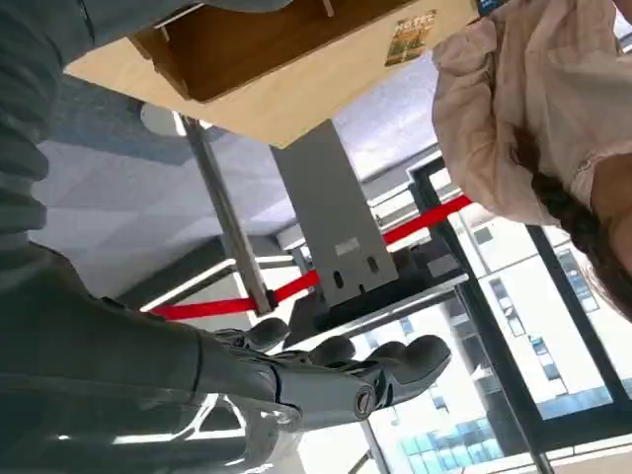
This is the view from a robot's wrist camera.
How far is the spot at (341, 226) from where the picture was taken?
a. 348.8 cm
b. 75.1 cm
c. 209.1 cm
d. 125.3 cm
d
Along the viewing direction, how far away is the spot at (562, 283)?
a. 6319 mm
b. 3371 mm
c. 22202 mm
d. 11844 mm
b
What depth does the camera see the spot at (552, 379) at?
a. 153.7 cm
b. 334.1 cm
b
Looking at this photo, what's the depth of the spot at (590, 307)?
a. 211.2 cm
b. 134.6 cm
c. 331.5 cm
c
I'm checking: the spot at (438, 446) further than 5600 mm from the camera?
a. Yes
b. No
b
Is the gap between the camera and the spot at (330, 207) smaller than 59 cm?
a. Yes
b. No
b
